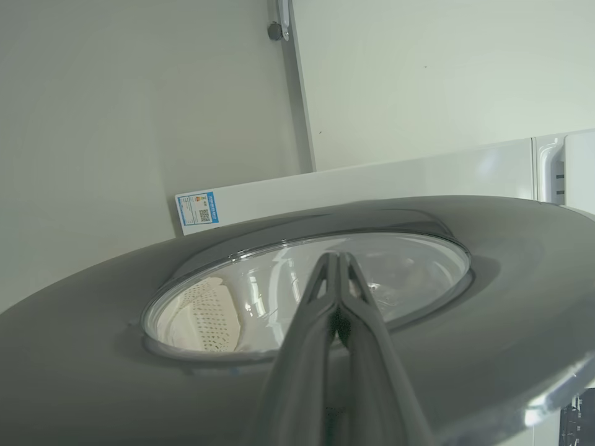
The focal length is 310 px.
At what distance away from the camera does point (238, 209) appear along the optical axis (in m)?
0.603

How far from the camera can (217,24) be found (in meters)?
0.869

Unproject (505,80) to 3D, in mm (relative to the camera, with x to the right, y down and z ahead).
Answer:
(553, -381, 724)

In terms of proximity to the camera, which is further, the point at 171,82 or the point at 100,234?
the point at 171,82

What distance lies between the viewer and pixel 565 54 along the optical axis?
0.653 metres

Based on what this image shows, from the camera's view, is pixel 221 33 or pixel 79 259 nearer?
pixel 79 259

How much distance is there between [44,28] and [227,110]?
0.422 meters

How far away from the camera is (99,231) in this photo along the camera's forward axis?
574mm

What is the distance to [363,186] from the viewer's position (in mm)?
465

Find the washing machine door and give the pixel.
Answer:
(528, 267)

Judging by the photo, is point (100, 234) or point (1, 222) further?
point (100, 234)

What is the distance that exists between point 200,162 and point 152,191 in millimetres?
158

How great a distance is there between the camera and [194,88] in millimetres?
788

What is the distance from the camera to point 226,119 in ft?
2.870

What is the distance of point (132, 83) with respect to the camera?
64.9 centimetres

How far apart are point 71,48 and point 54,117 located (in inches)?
5.36

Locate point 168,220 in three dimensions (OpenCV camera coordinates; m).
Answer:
(-0.280, -0.005, 0.698)

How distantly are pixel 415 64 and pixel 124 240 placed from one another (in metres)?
0.847
